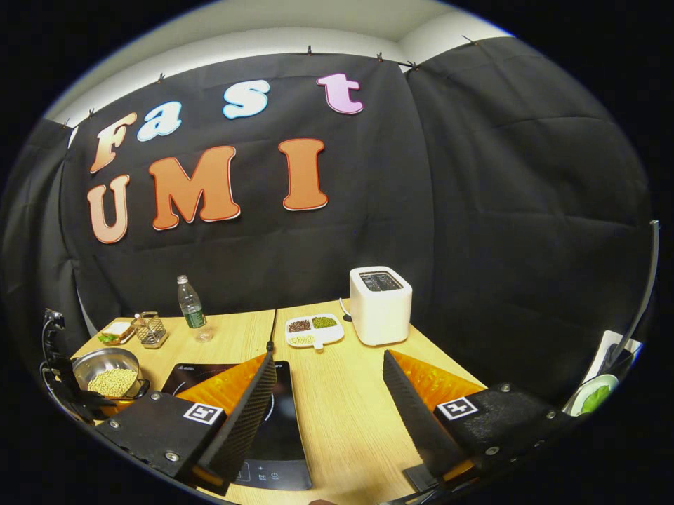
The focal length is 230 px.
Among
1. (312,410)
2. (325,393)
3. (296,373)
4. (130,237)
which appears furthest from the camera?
(130,237)

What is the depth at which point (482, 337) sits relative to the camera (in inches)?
26.57

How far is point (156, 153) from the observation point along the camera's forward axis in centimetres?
60.1

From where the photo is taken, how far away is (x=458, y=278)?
2.606ft

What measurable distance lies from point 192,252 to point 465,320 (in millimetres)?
1115

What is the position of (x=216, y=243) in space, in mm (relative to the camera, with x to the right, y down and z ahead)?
(-450, -40, 760)

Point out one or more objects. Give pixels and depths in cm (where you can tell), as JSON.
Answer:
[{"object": "cooktop", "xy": [288, 421], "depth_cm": 23.4}, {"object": "pot", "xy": [109, 362]}]

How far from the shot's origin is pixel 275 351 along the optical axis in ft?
1.65

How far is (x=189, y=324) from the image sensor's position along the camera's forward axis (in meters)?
0.52

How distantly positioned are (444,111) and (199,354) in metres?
1.34

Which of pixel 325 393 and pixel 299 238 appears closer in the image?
pixel 325 393

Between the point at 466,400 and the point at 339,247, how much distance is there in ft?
2.68

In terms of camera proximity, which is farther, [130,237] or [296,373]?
[130,237]

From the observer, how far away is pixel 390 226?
882 mm

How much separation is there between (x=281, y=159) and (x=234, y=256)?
1.479ft

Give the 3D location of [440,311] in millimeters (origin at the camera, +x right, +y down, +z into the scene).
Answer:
(449, 281, 869)

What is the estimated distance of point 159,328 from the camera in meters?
0.54

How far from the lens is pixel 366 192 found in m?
0.86
